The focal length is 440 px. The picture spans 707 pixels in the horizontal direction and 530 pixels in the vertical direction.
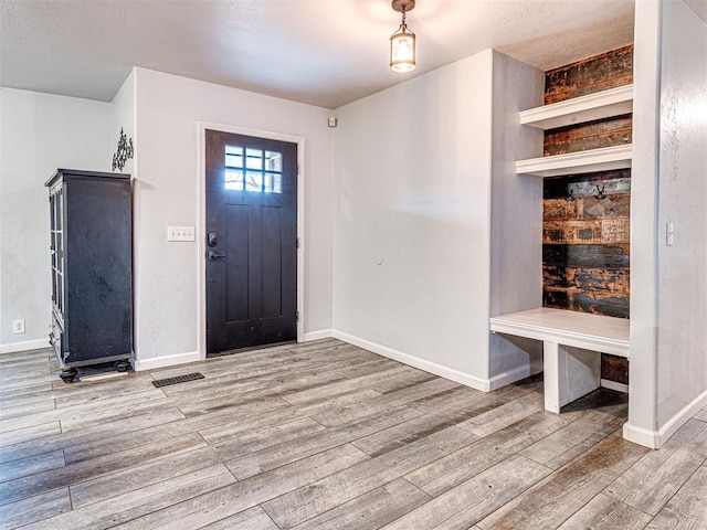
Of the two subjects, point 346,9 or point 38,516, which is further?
point 346,9

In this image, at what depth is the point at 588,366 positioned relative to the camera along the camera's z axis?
3.04 meters

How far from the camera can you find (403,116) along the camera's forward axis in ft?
12.2

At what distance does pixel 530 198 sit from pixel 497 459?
2.03 metres

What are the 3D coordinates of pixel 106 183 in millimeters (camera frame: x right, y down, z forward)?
(-1886, -620, 3330)

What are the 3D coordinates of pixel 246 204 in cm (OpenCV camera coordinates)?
(-99, -56, 405)

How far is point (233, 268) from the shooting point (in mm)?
4008

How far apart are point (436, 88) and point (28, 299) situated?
4159mm

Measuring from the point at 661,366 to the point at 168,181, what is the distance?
365cm

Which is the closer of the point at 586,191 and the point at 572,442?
the point at 572,442

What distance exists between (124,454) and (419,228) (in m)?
2.55

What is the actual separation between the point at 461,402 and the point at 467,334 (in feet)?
1.77

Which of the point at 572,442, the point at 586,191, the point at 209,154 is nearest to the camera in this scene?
the point at 572,442

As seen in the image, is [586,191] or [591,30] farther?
[586,191]

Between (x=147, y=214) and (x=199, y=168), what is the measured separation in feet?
1.94

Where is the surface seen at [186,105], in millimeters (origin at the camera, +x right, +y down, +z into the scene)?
(-1415, -1350, 3686)

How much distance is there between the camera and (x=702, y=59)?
8.75 feet

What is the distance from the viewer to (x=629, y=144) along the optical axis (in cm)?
295

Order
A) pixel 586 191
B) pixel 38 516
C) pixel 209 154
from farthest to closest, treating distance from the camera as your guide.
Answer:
pixel 209 154 → pixel 586 191 → pixel 38 516

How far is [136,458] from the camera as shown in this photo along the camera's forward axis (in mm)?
2164

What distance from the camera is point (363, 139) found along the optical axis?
165 inches

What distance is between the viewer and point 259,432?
8.06 ft

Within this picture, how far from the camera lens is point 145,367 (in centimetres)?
357
